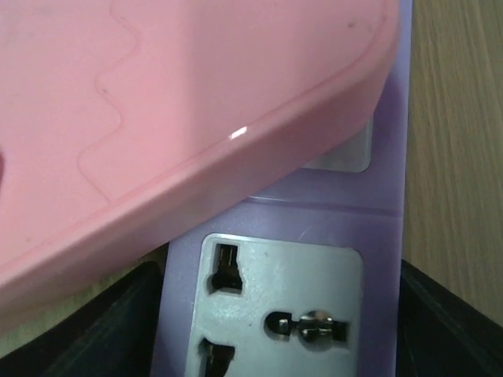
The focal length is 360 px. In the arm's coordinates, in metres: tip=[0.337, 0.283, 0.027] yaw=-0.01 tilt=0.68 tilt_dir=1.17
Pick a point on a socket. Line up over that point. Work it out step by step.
Socket: pixel (291, 323)
Where the gripper would land: (274, 281)
Error right in the image ≈ -0.003 m
Error up in the image ≈ -0.005 m
Image right, in the arm's axes = (cos(yaw), sin(yaw)) = (cos(-0.01), sin(-0.01)) = (1.000, -0.010)
Image up, in the arm's axes = (-sin(yaw), cos(yaw)) = (0.010, 1.000)
Move = error right × image right + error up × image up = -0.003 × (1.000, -0.010) + (-0.005) × (0.010, 1.000) = (-0.003, -0.005) m
Goal = tip + move = (0.337, 0.283) + (-0.003, -0.005) = (0.334, 0.278) m
Distance to move = √((-0.003)² + (-0.005)²) = 0.006 m
Lined up already (within 0.02 m)? 0.006 < 0.02, so yes
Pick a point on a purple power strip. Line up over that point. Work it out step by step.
Purple power strip: pixel (352, 210)
Where the gripper would land: (274, 281)
Error right in the image ≈ 0.009 m
Error up in the image ≈ 0.017 m
Image right, in the arm's axes = (cos(yaw), sin(yaw)) = (cos(-0.01), sin(-0.01)) = (1.000, -0.010)
Image up, in the arm's axes = (-sin(yaw), cos(yaw)) = (0.010, 1.000)
Move = error right × image right + error up × image up = 0.009 × (1.000, -0.010) + 0.017 × (0.010, 1.000) = (0.009, 0.017) m
Goal = tip + move = (0.337, 0.283) + (0.009, 0.017) = (0.346, 0.300) m
Distance to move = √(0.009² + 0.017²) = 0.019 m
Lined up already (within 0.02 m)? 0.019 < 0.02, so yes
